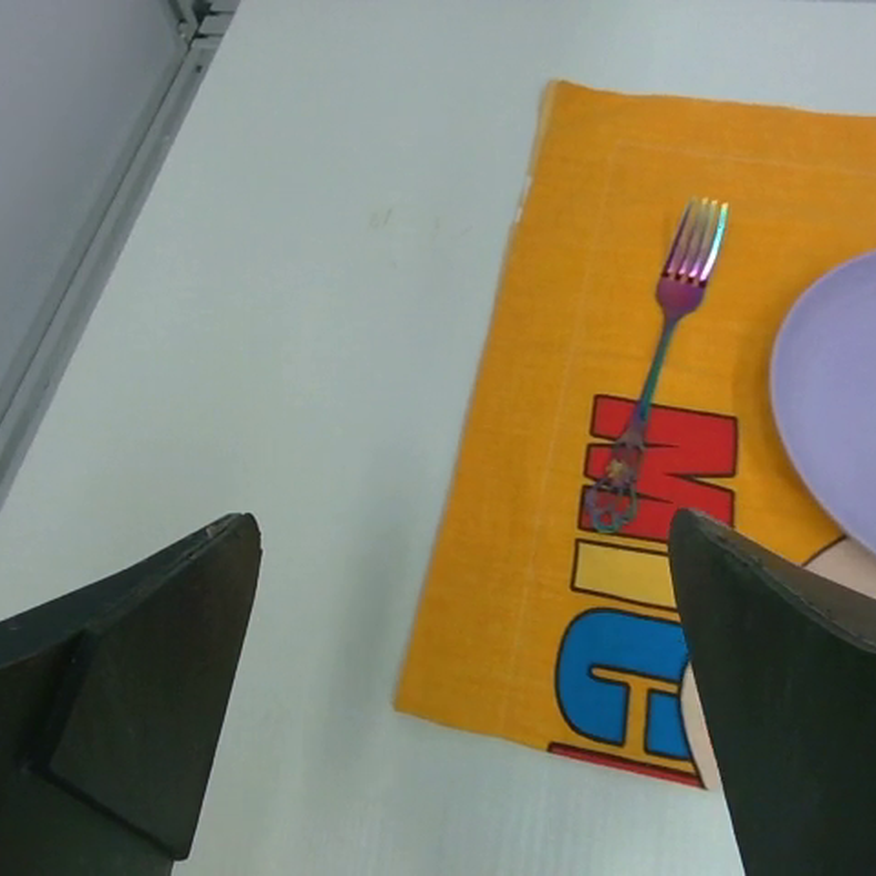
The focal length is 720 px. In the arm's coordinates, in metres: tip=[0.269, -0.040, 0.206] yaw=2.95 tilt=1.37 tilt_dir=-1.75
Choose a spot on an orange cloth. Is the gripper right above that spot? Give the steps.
Orange cloth: pixel (546, 637)
Going straight down, the gripper lands at: (489, 689)
Gap right in the picture ≈ 0.026 m
Gap up in the picture ≈ 0.022 m
Picture right, in the arm's axes = (cos(yaw), sin(yaw)) = (cos(2.95), sin(2.95)) = (-0.982, 0.190)
Picture up, in the arm's axes = (-sin(yaw), cos(yaw)) = (-0.190, -0.982)
Move = gap right × picture right + gap up × picture up = 0.026 × (-0.982, 0.190) + 0.022 × (-0.190, -0.982) = (-0.030, -0.017) m
Goal = tip + move = (0.269, -0.040) + (-0.030, -0.017) = (0.239, -0.057) m
Distance to move = √((-0.030)² + (-0.017)²) = 0.034 m
Lined up (within 0.02 m)? 0.034 ≥ 0.02, so no
